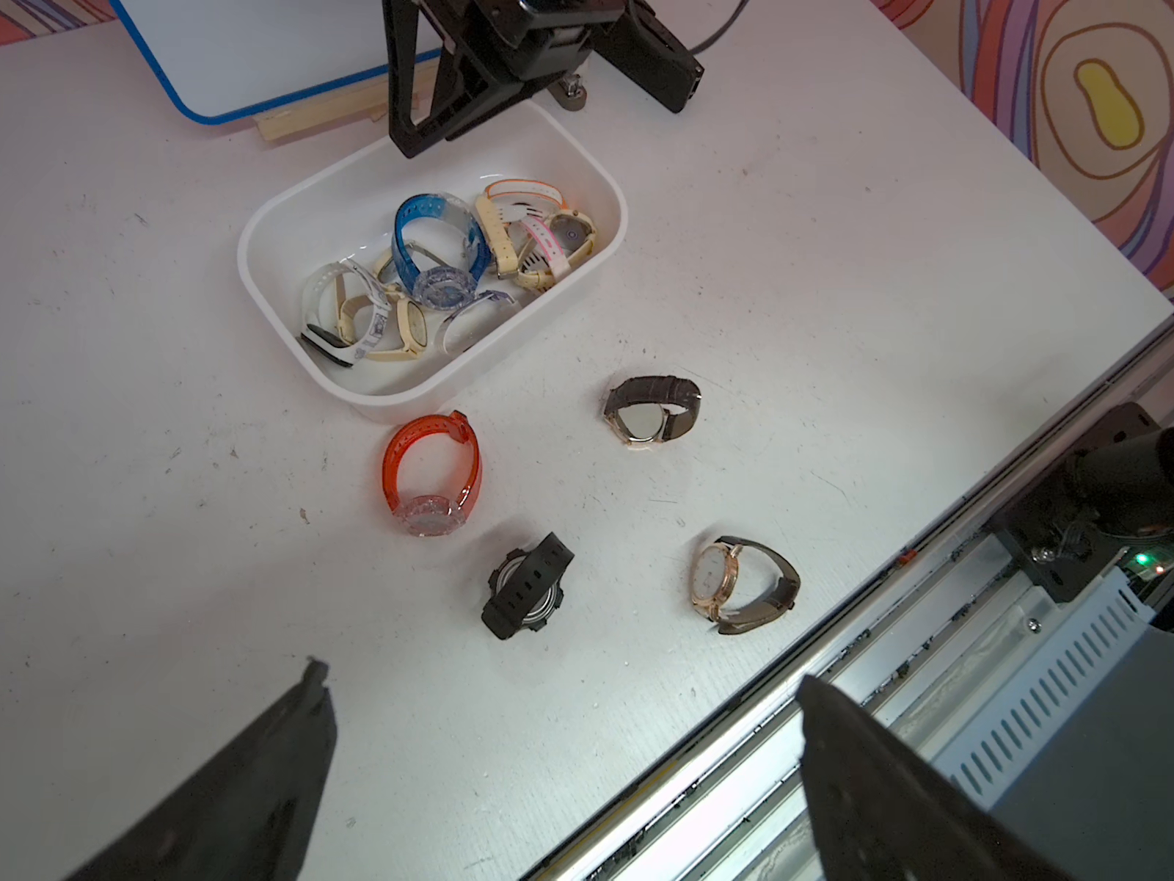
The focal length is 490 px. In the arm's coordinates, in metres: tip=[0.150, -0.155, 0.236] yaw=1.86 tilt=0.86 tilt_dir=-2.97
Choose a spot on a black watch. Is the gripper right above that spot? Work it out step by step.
Black watch: pixel (528, 584)
Spot straight below the gripper: (512, 666)
Gap right in the image ≈ 0.006 m
Gap up in the image ≈ 0.040 m
Image right, in the arm's axes = (cos(yaw), sin(yaw)) = (cos(1.86), sin(1.86)) = (-0.285, 0.958)
Image up, in the arm's axes = (-sin(yaw), cos(yaw)) = (-0.958, -0.285)
Move = gap right × image right + gap up × image up = 0.006 × (-0.285, 0.958) + 0.040 × (-0.958, -0.285) = (-0.040, -0.006) m
Target = tip + move = (0.150, -0.155) + (-0.040, -0.006) = (0.110, -0.161) m
Length of the move = √((-0.040)² + (-0.006)²) = 0.040 m
Lined up (within 0.02 m)? 0.040 ≥ 0.02, so no
